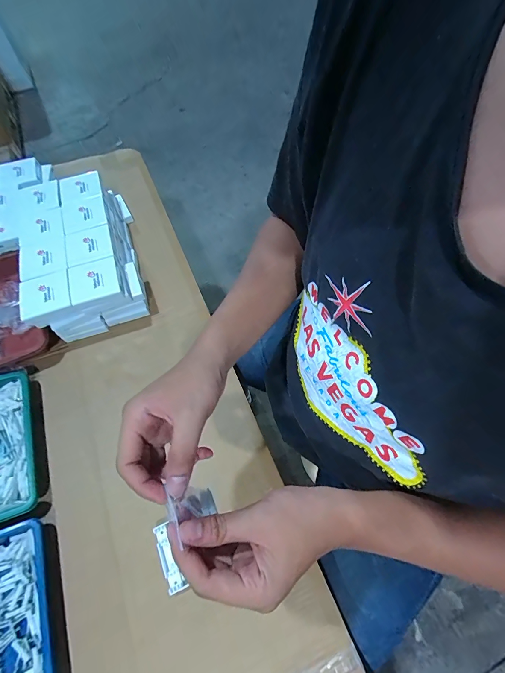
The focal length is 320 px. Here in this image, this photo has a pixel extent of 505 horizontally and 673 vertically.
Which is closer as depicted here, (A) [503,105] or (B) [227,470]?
(A) [503,105]

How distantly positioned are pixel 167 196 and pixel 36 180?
1.003m

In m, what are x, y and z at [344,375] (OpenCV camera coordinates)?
(0.088, 0.038, 0.305)

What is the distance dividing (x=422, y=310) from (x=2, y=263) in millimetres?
763

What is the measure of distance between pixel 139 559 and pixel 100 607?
7.1cm

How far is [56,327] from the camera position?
0.565 metres

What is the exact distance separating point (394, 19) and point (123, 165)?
79.3cm

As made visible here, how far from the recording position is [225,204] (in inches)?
68.53

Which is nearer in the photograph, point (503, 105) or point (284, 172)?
point (503, 105)

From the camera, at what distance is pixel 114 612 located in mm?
458

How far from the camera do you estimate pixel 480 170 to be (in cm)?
17.5

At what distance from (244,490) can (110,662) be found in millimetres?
273

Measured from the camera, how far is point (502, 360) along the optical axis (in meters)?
0.173

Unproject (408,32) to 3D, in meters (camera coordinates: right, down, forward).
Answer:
(0.093, -0.182, 0.190)

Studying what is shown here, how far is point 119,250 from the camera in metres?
0.633

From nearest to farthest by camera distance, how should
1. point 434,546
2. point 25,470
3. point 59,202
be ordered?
point 434,546
point 25,470
point 59,202

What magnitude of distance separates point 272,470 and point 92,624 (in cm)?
32.6

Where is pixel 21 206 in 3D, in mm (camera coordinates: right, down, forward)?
(-456, -256, 626)

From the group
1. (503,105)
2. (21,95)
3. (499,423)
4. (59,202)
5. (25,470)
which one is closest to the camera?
(503,105)

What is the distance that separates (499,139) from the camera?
0.167 meters

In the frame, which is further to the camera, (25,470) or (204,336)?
(25,470)

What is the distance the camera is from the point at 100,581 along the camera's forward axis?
47.4 cm

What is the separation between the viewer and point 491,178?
17.1 cm
